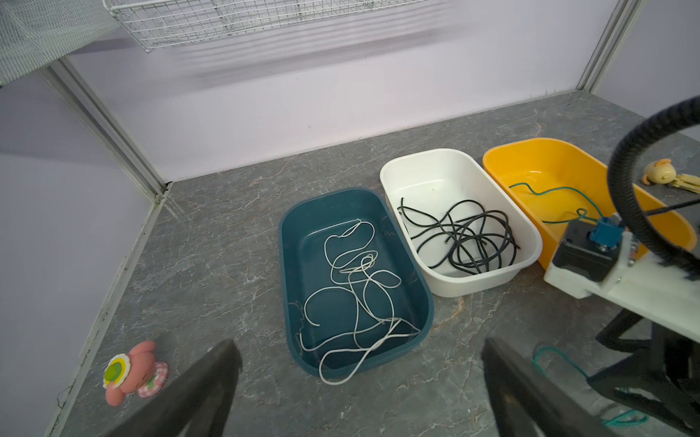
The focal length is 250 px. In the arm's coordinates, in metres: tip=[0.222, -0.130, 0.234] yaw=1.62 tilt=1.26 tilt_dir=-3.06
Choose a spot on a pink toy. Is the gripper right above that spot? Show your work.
Pink toy: pixel (135, 372)
Going straight down, the gripper lands at: (371, 435)
Gap right in the image ≈ -0.258 m
Gap up in the image ≈ 0.051 m
Image right, in the arm's axes = (cos(yaw), sin(yaw)) = (cos(1.62), sin(1.62)) = (-0.049, 0.999)
Image up, in the arm's axes = (-sin(yaw), cos(yaw)) = (-0.999, -0.049)
Move = gap right * image right + gap up * image up = -0.258 * (-0.049, 0.999) + 0.051 * (-0.999, -0.049) = (-0.038, -0.260) m
Goal = tip + move = (0.222, -0.130) + (-0.038, -0.260) = (0.184, -0.390) m
Length of the move = sqrt((-0.038)^2 + (-0.260)^2) = 0.263 m
Lined up (within 0.02 m)? 0.263 >= 0.02, so no
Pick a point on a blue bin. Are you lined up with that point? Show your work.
Blue bin: pixel (319, 217)
Going straight down, the gripper lands at: (371, 435)
Gap right in the image ≈ -0.071 m
Gap up in the image ≈ 0.266 m
Image right, in the arm's axes = (cos(yaw), sin(yaw)) = (cos(1.62), sin(1.62)) = (-0.049, 0.999)
Image up, in the arm's axes = (-sin(yaw), cos(yaw)) = (-0.999, -0.049)
Move = gap right * image right + gap up * image up = -0.071 * (-0.049, 0.999) + 0.266 * (-0.999, -0.049) = (-0.262, -0.084) m
Goal = tip + move = (0.222, -0.130) + (-0.262, -0.084) = (-0.040, -0.214) m
Length of the move = sqrt((-0.262)^2 + (-0.084)^2) = 0.275 m
Lined up (within 0.02 m)? 0.275 >= 0.02, so no
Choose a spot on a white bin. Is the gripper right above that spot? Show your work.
White bin: pixel (436, 178)
Going straight down, the gripper lands at: (371, 435)
Gap right in the image ≈ 0.149 m
Gap up in the image ≈ 0.357 m
Image right, in the arm's axes = (cos(yaw), sin(yaw)) = (cos(1.62), sin(1.62)) = (-0.049, 0.999)
Image up, in the arm's axes = (-sin(yaw), cos(yaw)) = (-0.999, -0.049)
Move = gap right * image right + gap up * image up = 0.149 * (-0.049, 0.999) + 0.357 * (-0.999, -0.049) = (-0.364, 0.131) m
Goal = tip + move = (0.222, -0.130) + (-0.364, 0.131) = (-0.142, 0.001) m
Length of the move = sqrt((-0.364)^2 + 0.131^2) = 0.387 m
Lined up (within 0.02 m)? 0.387 >= 0.02, so no
